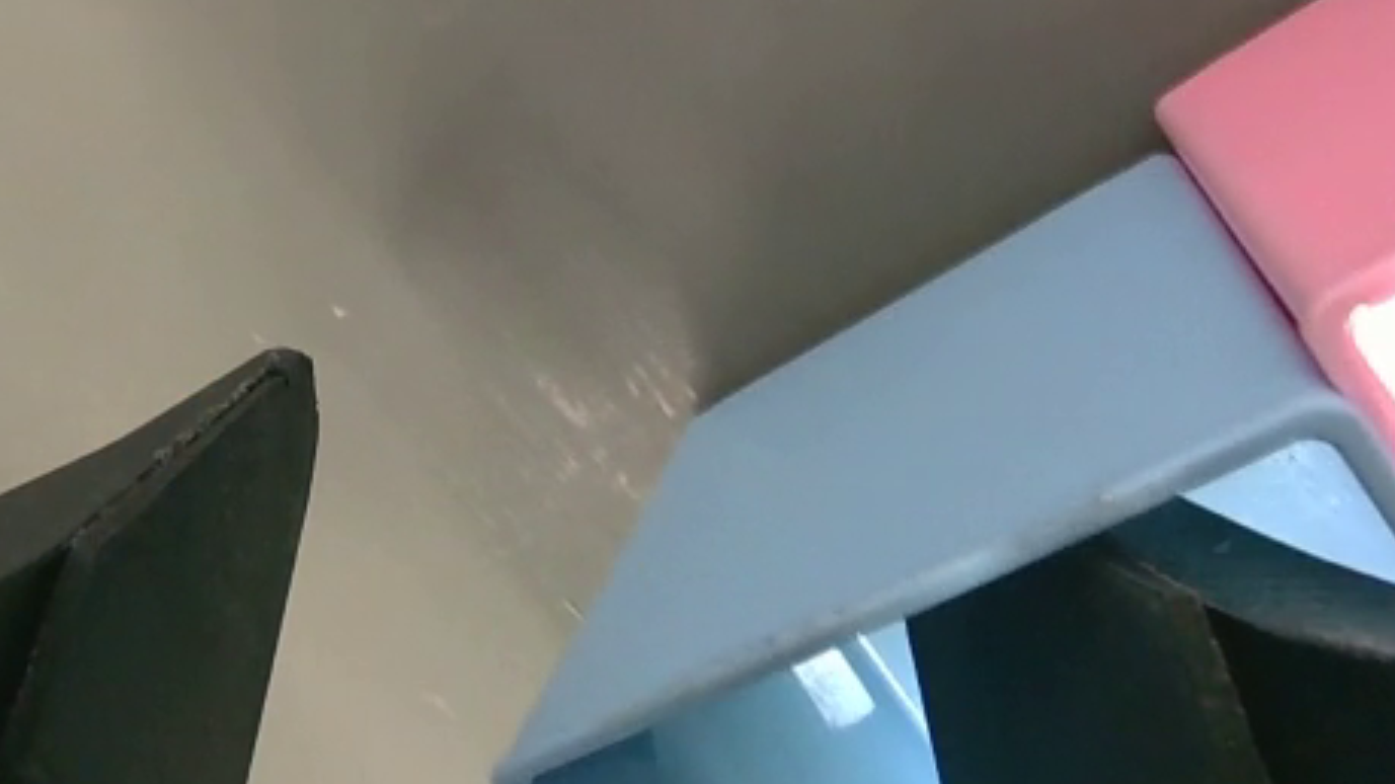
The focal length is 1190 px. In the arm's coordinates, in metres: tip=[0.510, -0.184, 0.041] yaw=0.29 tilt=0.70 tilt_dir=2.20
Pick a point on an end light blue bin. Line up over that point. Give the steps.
End light blue bin: at (1107, 375)
Where the gripper would land: (618, 340)
Offset right in the image ≈ 0.056 m
Offset up in the image ≈ 0.017 m (as if seen from straight overhead; perspective puts the point's pixel below the landing spot)
Image right, in the arm's axes = (cos(yaw), sin(yaw)) = (cos(0.29), sin(0.29)) = (0.958, 0.286)
Image up, in the arm's axes = (-sin(yaw), cos(yaw)) = (-0.286, 0.958)
Move = offset right · image right + offset up · image up = 0.056 · (0.958, 0.286) + 0.017 · (-0.286, 0.958) = (0.049, 0.032) m
Goal = tip + move = (0.510, -0.184) + (0.049, 0.032) = (0.559, -0.152) m
Length of the move = √(0.049² + 0.032²) = 0.059 m
Already lined up (within 0.02 m)? 0.059 ≥ 0.02, so no
